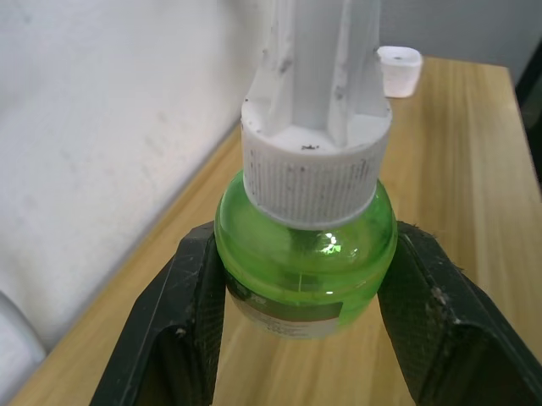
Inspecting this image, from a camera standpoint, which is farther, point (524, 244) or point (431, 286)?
point (524, 244)

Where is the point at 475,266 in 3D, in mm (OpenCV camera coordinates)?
(146, 47, 238)

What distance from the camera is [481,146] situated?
33.7 centimetres

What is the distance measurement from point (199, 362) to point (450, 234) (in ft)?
0.816

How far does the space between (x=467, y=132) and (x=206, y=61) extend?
278 mm

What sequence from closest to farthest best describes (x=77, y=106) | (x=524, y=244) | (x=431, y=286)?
1. (x=431, y=286)
2. (x=77, y=106)
3. (x=524, y=244)

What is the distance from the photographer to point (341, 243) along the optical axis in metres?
0.064

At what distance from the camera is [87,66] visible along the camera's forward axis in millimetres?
184

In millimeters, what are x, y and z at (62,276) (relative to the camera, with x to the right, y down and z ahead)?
(-126, 45, 201)

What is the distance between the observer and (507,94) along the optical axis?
407mm

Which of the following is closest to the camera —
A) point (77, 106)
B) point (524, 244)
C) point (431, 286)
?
point (431, 286)

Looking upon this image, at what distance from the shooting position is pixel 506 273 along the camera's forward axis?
23.3 centimetres

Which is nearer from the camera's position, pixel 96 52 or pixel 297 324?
pixel 297 324

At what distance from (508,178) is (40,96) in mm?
360

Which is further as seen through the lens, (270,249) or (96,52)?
(96,52)

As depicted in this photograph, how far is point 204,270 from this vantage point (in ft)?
0.223

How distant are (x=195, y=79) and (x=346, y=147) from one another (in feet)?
0.849

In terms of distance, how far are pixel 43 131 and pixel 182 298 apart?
0.154m

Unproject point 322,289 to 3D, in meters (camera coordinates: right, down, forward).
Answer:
(0.010, 0.017, 0.066)

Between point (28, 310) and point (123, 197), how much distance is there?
8.8 cm

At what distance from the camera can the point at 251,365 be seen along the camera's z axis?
0.647 ft

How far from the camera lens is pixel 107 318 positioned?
22.1 centimetres

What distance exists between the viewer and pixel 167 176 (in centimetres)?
28.0
